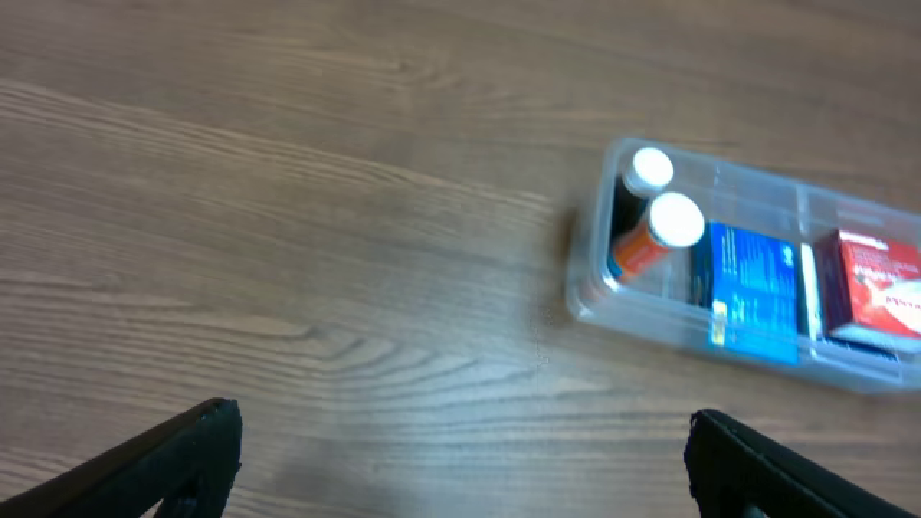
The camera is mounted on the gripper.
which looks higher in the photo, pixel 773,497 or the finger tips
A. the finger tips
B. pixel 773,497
A.
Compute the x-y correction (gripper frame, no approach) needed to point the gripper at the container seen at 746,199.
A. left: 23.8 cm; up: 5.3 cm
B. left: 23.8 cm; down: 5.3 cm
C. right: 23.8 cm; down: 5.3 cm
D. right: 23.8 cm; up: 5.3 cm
C.
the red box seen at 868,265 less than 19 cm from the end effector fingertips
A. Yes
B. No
B.
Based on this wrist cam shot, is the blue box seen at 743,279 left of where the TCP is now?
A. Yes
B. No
B.
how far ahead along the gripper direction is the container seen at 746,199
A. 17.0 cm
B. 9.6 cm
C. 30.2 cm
C.
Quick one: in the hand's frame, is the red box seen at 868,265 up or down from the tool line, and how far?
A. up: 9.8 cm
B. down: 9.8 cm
B.
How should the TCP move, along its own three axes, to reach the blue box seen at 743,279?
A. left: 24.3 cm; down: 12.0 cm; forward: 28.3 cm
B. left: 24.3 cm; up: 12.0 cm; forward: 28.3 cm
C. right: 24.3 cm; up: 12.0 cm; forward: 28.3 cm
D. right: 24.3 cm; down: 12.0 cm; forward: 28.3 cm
D.
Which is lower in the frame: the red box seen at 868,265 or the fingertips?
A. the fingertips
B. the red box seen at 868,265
A.
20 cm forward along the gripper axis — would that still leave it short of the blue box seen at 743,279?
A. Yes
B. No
A.
